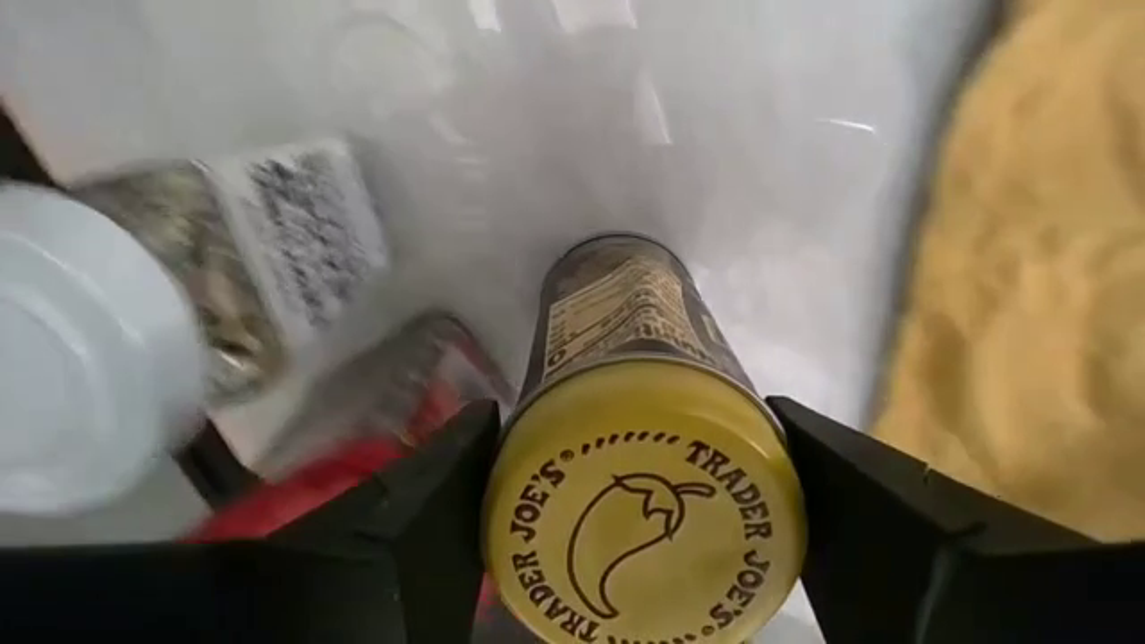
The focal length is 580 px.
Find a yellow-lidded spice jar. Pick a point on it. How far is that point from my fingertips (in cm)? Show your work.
Where the fingertips would meet: pixel (639, 423), depth ≈ 10.9 cm
Yellow-lidded spice jar: pixel (646, 526), depth ≈ 8.3 cm
Forward = object depth − fingertip depth = 8.3 − 10.9 = -2.6 cm
Right of the fingertips ≈ -0.2 cm
Down from the fingertips ≈ 1.0 cm
Straight-line distance = √(forward² + right² + down²) = √((-2.6)² + (-0.2)² + 1.0²) = 2.8 cm
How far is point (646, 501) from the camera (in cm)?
8.2
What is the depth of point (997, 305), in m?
0.181
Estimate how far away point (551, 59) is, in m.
0.161
